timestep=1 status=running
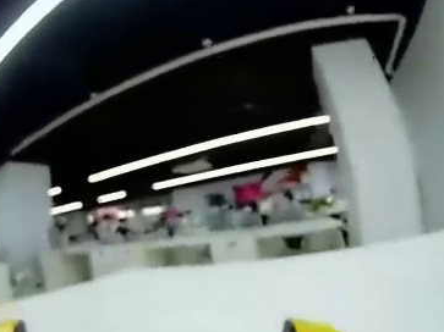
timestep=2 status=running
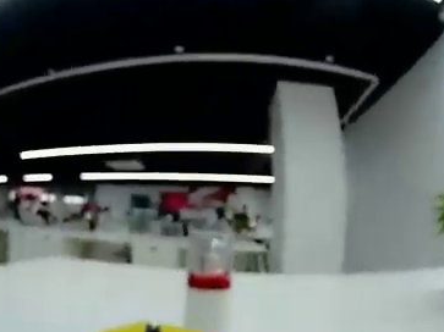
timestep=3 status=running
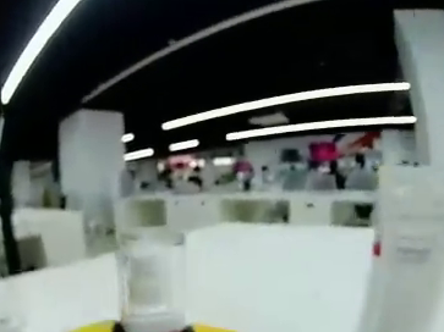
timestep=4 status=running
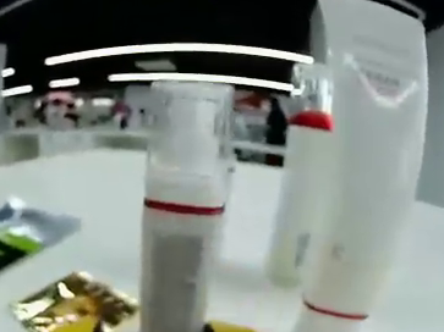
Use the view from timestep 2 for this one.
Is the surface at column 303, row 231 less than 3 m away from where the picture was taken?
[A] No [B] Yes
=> [B] Yes
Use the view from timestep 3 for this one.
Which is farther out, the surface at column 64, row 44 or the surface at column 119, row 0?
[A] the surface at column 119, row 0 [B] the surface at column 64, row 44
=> [B] the surface at column 64, row 44
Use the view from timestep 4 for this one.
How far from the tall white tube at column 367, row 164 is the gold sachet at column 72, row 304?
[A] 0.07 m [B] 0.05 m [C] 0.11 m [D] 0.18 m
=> [D] 0.18 m
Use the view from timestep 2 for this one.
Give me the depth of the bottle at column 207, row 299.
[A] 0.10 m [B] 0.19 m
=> [B] 0.19 m
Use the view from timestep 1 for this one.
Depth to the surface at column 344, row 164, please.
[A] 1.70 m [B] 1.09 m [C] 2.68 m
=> [C] 2.68 m
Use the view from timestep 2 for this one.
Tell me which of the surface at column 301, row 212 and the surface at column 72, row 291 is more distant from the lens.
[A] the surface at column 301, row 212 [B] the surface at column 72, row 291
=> [A] the surface at column 301, row 212
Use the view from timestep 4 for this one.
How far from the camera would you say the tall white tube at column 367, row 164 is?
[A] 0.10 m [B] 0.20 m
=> [A] 0.10 m
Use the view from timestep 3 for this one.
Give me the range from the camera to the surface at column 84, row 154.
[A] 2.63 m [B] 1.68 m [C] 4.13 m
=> [C] 4.13 m
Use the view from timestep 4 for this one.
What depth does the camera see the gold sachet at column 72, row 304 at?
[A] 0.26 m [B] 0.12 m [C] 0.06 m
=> [B] 0.12 m
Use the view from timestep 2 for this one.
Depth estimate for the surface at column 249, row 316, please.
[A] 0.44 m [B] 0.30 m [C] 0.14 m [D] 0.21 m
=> [A] 0.44 m
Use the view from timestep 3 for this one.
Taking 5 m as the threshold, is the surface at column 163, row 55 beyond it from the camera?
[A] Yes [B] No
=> [B] No
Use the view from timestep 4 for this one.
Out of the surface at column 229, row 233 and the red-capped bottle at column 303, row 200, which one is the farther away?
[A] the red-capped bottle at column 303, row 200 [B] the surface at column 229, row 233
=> [B] the surface at column 229, row 233
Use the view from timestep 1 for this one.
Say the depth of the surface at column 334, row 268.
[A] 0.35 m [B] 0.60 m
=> [B] 0.60 m
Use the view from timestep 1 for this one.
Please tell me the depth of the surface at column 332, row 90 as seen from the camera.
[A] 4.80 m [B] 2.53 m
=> [B] 2.53 m
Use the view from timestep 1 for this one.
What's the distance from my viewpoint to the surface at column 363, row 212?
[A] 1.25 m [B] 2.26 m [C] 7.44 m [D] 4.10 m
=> [B] 2.26 m
